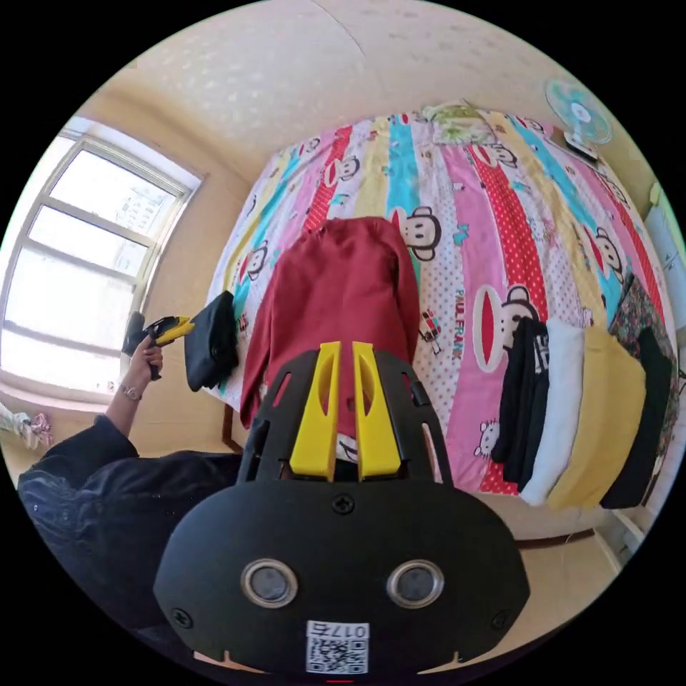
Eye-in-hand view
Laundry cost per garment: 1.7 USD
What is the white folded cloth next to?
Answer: Yellow and black folded clothes
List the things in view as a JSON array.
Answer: ["bed", "striped cartoon bedsheet", "red long-sleeved garment", "folded clothes", "fan", "window", "person's arm", "handheld gripper", "black and yellow gripper", "QR code label"]
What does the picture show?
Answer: A fisheye view from a black and yellow gripper shows a red long-sleeved garment and folded clothes on a bed with a colorful cartoon sheet, while a person holds another gripper at the left.
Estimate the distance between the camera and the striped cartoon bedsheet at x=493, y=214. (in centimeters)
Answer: 35.7 cm
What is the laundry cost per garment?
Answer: The laundry cost is 1.7 USD per garment.
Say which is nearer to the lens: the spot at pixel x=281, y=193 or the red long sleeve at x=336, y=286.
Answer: the red long sleeve at x=336, y=286
